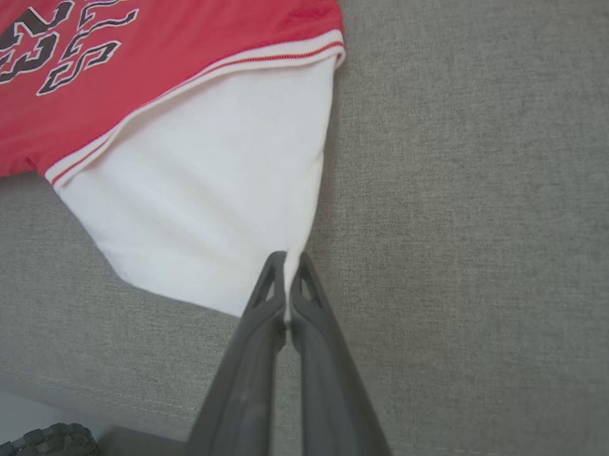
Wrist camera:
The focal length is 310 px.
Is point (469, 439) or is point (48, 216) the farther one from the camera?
point (48, 216)
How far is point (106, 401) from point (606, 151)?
0.240 m
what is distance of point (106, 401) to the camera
0.151 m
